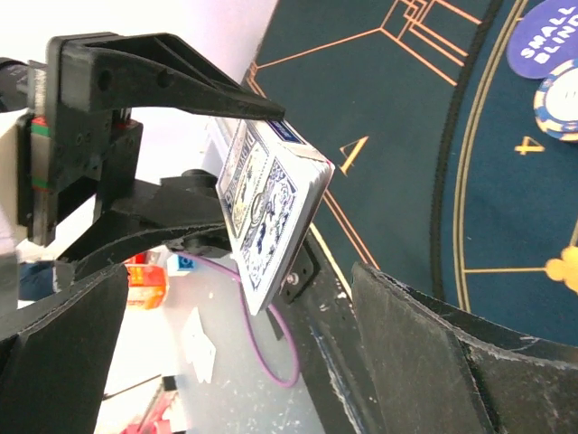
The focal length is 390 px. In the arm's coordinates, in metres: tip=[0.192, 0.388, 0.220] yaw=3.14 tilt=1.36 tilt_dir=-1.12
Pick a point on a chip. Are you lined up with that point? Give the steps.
Chip: at (574, 99)
Going straight down, the gripper lands at: (235, 291)
Offset right in the picture ~ 0.051 m
Offset up in the picture ~ 0.103 m
Picture right, in the arm's axes = (cos(yaw), sin(yaw)) = (cos(3.14), sin(3.14)) = (-1.000, 0.002)
Picture up, in the arm's axes = (-sin(yaw), cos(yaw)) = (-0.002, -1.000)
Move = offset right * picture right + offset up * picture up = 0.051 * (-1.000, 0.002) + 0.103 * (-0.002, -1.000) = (-0.051, -0.103) m
Goal = tip + move = (0.192, 0.388) + (-0.051, -0.103) = (0.141, 0.285) m
Length of the move = sqrt((-0.051)**2 + (-0.103)**2) = 0.115 m
Lined up (within 0.02 m)? 0.115 >= 0.02, so no
